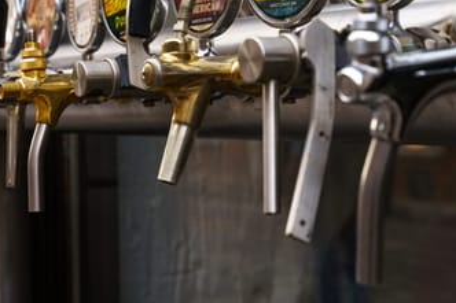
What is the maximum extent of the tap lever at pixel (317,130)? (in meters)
0.130
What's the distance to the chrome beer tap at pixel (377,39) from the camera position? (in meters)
0.917
